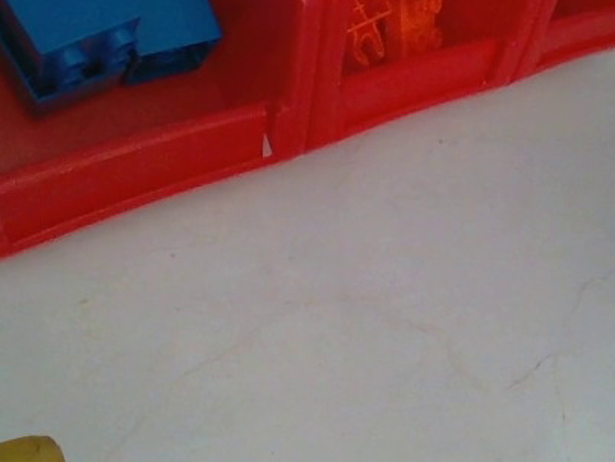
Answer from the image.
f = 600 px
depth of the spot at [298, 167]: 26.3 cm.
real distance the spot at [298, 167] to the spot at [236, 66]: 5.4 cm.
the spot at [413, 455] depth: 26.8 cm.
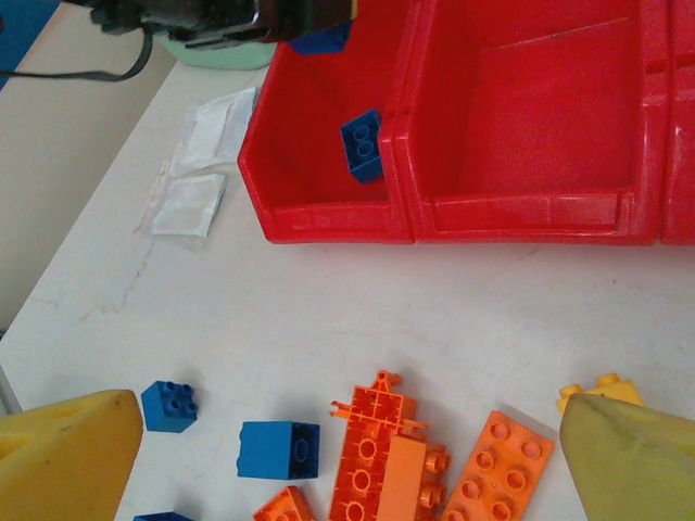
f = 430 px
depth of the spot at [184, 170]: 46.3 cm.
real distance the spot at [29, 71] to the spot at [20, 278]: 27.8 cm.
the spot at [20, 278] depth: 59.5 cm.
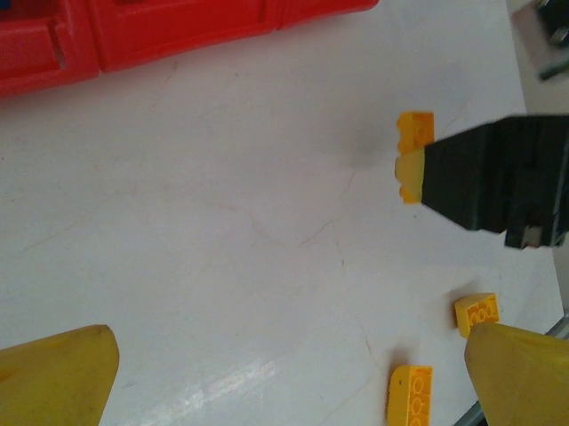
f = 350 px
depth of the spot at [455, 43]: 43.4 cm.
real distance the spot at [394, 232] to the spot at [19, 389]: 30.5 cm.
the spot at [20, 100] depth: 17.3 cm.
